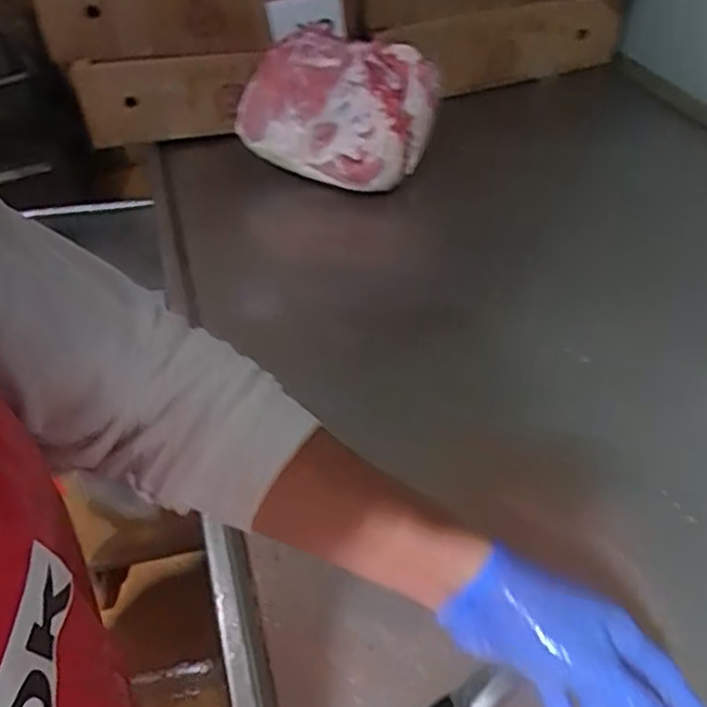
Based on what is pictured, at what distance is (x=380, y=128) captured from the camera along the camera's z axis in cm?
117.8

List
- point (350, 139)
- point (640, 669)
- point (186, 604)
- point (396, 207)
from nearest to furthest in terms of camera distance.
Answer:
point (640, 669), point (350, 139), point (396, 207), point (186, 604)

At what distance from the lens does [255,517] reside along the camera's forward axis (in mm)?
437

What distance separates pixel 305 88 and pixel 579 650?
102.7 centimetres

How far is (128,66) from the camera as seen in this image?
4.261 ft

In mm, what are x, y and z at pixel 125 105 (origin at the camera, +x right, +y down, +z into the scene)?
(-449, -489, 1354)

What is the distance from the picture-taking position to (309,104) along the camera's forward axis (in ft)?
3.841

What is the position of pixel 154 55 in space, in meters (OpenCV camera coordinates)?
(-0.363, -0.543, 1.251)

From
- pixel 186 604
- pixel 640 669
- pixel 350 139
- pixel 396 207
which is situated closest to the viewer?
pixel 640 669

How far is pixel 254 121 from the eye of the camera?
4.050ft

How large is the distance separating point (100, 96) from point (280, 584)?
3.458 ft

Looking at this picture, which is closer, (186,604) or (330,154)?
(330,154)

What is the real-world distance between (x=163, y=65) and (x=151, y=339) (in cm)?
104.1

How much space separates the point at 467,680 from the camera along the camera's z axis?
24.61 inches

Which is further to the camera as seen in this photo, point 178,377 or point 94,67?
point 94,67

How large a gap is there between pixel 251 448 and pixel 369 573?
0.105 meters

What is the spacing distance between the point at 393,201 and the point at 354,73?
0.268 m

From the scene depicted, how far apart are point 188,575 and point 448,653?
1.113 metres

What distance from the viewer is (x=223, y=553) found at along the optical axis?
0.713 meters

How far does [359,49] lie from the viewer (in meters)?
1.205

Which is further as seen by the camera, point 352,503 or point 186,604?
point 186,604

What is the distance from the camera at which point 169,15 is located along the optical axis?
3.969 ft

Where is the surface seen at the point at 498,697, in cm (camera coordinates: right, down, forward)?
(12.9, 30.6, 61.0)
